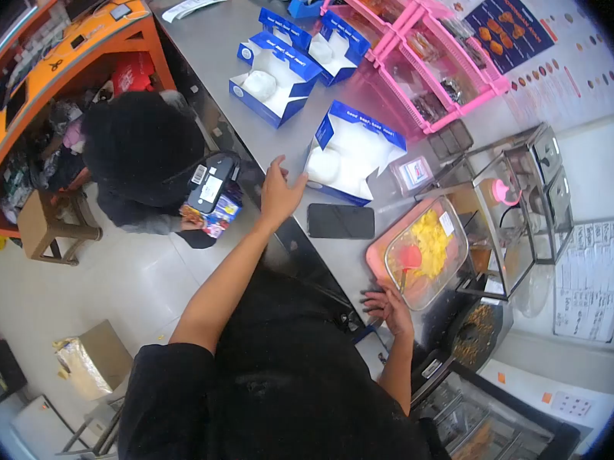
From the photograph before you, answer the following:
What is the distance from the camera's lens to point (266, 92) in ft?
1.68

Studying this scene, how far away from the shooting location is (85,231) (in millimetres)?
1029

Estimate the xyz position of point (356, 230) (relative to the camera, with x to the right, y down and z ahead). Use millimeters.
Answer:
(120, 1, 567)

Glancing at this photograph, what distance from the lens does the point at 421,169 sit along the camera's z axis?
24.87 inches

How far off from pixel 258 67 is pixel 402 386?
0.87 meters

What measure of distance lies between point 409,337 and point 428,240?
10.58 inches

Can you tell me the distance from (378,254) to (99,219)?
1.66 m

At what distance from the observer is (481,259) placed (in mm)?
635

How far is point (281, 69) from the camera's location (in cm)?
51.0

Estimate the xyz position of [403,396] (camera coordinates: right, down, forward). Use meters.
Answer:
(0.215, 0.360, 0.389)

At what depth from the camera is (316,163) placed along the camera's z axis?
521mm

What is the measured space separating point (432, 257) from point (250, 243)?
0.49 meters

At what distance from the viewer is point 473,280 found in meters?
0.69

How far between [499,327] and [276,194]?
98.1 cm

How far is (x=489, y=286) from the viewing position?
1.937ft

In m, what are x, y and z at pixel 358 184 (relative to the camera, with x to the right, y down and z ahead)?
(0.129, -0.115, 0.578)

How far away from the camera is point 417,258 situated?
1.839 feet

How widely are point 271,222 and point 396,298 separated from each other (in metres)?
0.36
